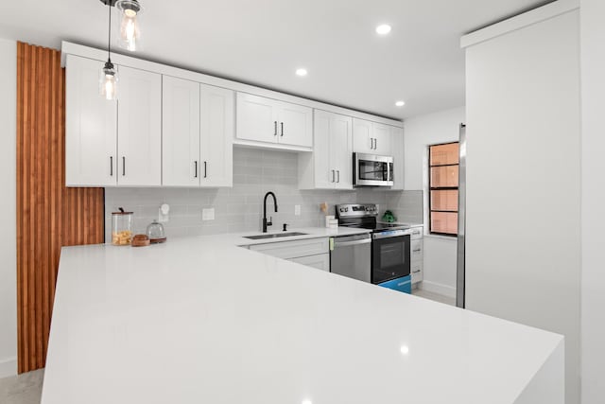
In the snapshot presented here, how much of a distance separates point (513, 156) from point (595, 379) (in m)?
1.26

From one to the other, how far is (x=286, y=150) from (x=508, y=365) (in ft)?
11.0

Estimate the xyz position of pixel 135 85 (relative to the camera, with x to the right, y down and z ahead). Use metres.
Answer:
(-1.34, -0.94, 2.61)

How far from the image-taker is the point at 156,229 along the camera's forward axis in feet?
8.74

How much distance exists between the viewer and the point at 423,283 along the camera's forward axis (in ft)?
15.5

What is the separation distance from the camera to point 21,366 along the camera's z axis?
2473 millimetres

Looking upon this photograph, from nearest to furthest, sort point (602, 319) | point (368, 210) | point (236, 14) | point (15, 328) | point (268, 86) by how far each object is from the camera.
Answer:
1. point (602, 319)
2. point (236, 14)
3. point (15, 328)
4. point (268, 86)
5. point (368, 210)

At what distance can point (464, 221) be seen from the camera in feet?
7.95

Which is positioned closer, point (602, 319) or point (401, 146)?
point (602, 319)

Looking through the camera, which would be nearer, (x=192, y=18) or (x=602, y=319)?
(x=602, y=319)

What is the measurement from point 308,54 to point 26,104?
7.22ft

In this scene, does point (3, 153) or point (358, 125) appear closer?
point (3, 153)

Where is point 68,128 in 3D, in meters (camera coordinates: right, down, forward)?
(-1.70, -0.53, 2.35)

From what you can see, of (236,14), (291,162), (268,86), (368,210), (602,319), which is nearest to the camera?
(602,319)

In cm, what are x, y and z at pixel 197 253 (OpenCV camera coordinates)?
(-70, 34, 216)

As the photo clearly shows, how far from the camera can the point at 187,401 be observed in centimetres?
54

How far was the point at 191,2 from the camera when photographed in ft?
6.33

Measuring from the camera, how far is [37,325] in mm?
2529

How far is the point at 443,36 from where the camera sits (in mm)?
2367

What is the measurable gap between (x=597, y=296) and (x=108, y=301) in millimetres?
2207

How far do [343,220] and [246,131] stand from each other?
1.96 metres

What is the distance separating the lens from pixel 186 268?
1.68 m

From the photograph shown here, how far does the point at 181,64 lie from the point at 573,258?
3174 millimetres
